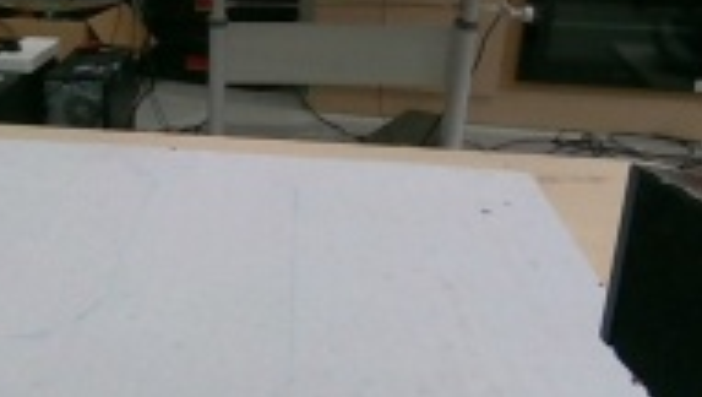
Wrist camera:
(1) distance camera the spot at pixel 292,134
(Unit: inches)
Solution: roughly 97.9 in
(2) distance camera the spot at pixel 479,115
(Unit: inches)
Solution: roughly 106.3 in
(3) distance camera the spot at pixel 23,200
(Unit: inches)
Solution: roughly 14.4 in
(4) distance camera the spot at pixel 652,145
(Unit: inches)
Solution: roughly 103.9 in
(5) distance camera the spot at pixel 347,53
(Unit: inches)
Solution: roughly 76.6 in
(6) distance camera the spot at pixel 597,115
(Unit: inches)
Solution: roughly 105.7 in
